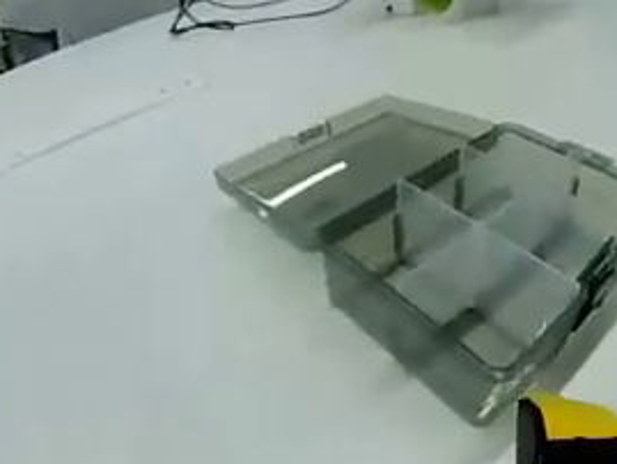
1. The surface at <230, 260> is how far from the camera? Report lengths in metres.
I'd say 0.29 metres.
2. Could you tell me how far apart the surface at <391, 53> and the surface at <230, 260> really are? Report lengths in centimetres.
I get 38 centimetres.
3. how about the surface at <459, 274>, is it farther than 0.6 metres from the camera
no
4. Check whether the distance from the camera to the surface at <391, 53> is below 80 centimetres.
yes
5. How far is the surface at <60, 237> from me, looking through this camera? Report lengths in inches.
Its depth is about 13 inches.
